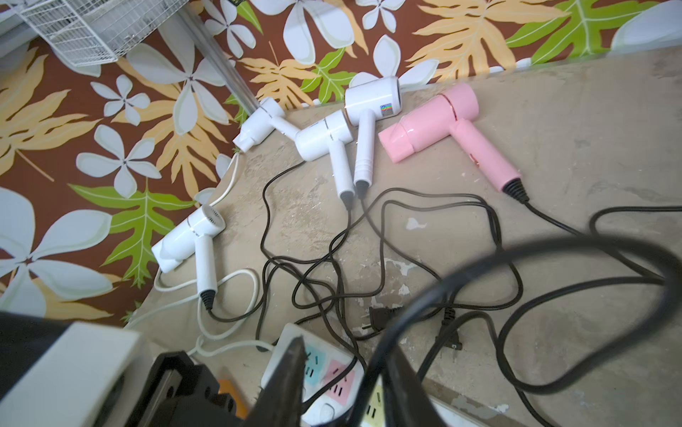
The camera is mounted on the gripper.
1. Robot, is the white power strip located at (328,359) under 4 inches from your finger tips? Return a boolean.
False
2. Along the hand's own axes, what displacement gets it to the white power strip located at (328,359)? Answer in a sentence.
The TCP reaches the white power strip located at (328,359) after a tool-frame translation of 0.6 inches left, 7.6 inches down and 5.0 inches forward.
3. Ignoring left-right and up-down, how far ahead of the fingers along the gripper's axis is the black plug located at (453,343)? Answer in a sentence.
The approach-axis offset between the TCP and the black plug located at (453,343) is 4.6 inches.
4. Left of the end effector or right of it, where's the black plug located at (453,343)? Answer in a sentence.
Aligning the TCP with the black plug located at (453,343) requires a shift to the right.
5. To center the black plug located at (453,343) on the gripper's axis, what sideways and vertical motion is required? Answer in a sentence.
To line the gripper up with the black plug located at (453,343) in its own frame, it should move 4.9 inches right and 5.9 inches down.
